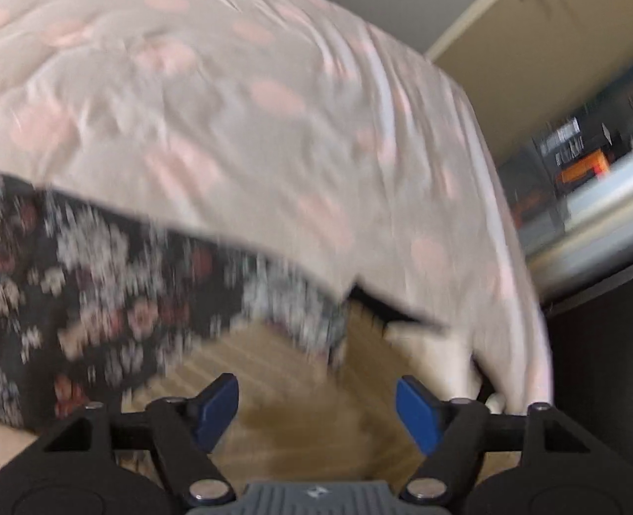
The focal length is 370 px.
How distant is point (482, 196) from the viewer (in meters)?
0.583

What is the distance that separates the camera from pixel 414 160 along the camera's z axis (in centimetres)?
50.9

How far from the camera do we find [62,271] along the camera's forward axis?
0.214m

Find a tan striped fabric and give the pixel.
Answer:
[286,386]

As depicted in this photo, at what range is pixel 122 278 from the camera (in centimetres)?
22.3

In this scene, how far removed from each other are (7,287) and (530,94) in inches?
75.10

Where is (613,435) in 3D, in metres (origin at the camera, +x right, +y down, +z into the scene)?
(1.066, 0.600, 0.887)

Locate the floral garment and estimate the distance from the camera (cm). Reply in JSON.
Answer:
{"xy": [54, 278], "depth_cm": 21.0}

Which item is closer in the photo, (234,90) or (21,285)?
(21,285)

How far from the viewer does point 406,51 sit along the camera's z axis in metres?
0.784

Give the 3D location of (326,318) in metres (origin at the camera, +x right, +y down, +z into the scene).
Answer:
(0.007, 0.039, 0.238)

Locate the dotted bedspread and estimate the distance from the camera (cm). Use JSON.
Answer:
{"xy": [251, 109], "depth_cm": 39.0}

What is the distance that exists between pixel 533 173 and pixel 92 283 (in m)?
3.165

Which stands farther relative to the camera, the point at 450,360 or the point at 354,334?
the point at 450,360

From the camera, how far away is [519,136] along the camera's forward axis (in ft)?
5.475

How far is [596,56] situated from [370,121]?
5.138ft

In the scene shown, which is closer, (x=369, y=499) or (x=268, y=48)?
(x=369, y=499)

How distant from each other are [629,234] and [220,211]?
1.469 metres

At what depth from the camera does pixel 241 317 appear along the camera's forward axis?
227 millimetres

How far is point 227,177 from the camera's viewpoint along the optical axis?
0.328 metres
